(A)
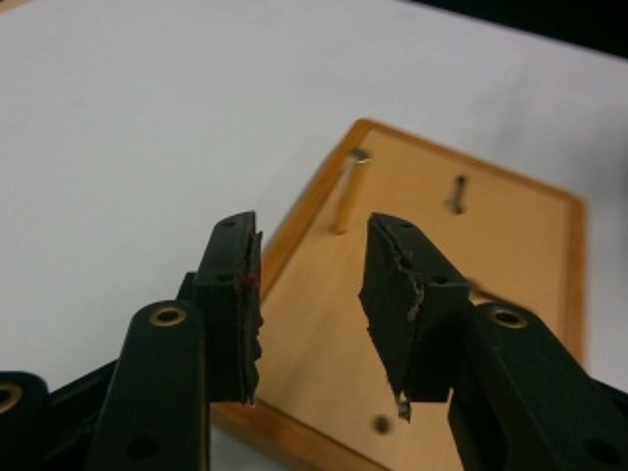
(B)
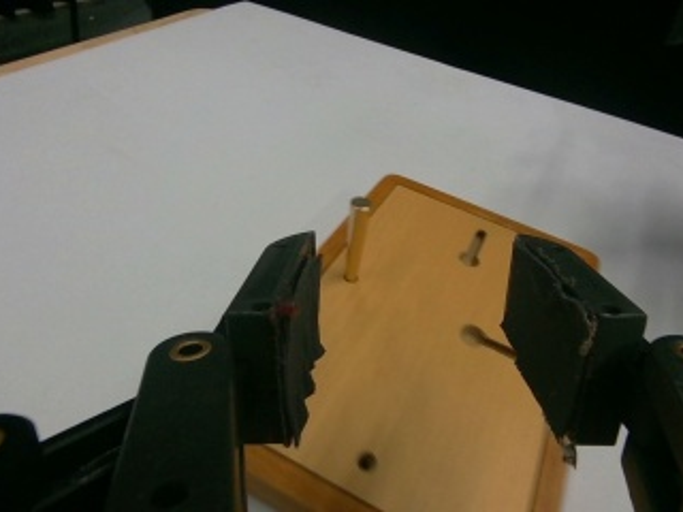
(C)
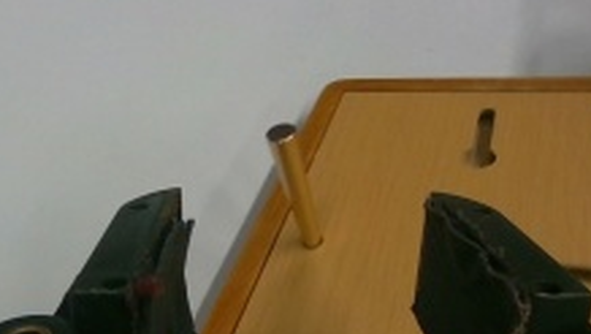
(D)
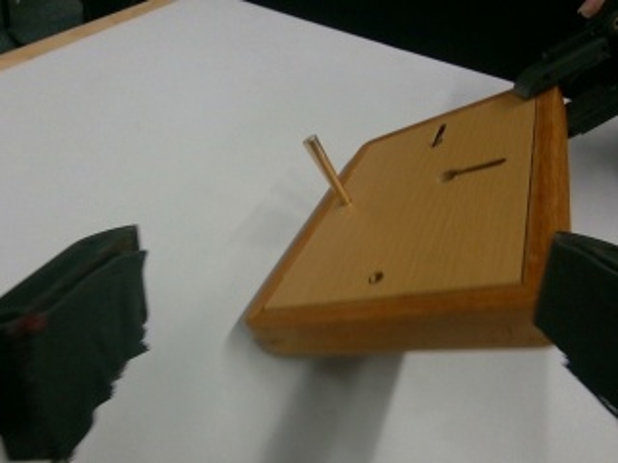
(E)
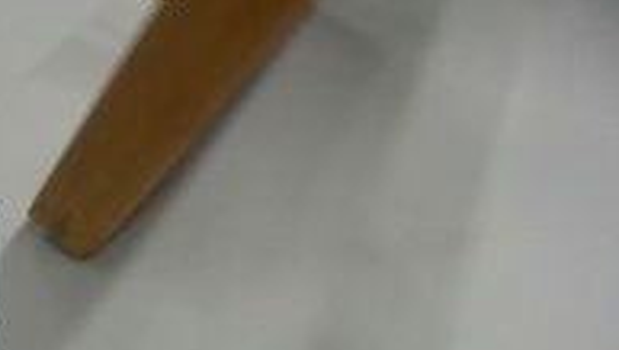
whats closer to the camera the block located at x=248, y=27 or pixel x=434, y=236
the block located at x=248, y=27
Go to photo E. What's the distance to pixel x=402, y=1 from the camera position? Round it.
roughly 32 centimeters
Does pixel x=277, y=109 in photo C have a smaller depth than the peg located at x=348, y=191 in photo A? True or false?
false
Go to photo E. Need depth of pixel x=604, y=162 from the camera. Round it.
roughly 26 centimeters
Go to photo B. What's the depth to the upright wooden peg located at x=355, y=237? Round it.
roughly 18 centimeters
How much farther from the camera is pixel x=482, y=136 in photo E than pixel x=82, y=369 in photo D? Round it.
20 centimeters
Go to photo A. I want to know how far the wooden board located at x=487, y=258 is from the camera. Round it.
roughly 19 centimeters
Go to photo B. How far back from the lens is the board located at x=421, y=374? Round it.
roughly 17 centimeters
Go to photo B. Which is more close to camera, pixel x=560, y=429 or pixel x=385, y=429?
pixel x=560, y=429
